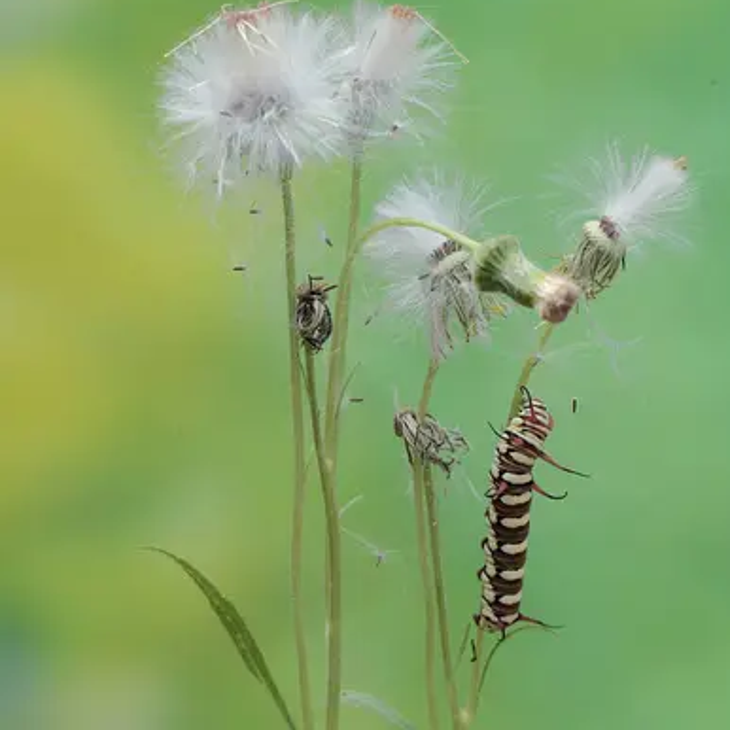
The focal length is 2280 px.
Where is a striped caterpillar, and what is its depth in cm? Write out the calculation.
Position in the image: (513, 515)
Endpoints: (494, 630), (530, 394)
Apparent size = √((530 − 494)² + (630 − 394)²) = 239 px
True size ≈ 3.5 cm
Depth = focal length × true size / apparent size = 2280 × 3.5 / 239 = 33.4 cm
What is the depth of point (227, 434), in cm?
41.5
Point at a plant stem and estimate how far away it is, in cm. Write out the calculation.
Position in the image: (343, 318)
Endpoints: (331, 473), (358, 159)
Apparent size = √((358 − 331)² + (473 − 159)²) = 315 px
True size ≈ 4.6 cm
Depth = focal length × true size / apparent size = 2280 × 4.6 / 315 = 33.3 cm
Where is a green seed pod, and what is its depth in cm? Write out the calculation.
Position in the image: (522, 278)
Endpoints: (475, 252), (572, 307)
Apparent size = √((572 − 475)² + (307 − 252)²) = 112 px
True size ≈ 1.5 cm
Depth = focal length × true size / apparent size = 2280 × 1.5 / 112 = 30.5 cm
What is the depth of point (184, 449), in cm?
41.4
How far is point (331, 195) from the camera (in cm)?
41.8
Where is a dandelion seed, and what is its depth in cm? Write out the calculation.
Position in the image: (256, 93)
Endpoints: (174, 146), (343, 36)
Apparent size = √((343 − 174)² + (146 − 36)²) = 202 px
True size ≈ 2.8 cm
Depth = focal length × true size / apparent size = 2280 × 2.8 / 202 = 31.6 cm
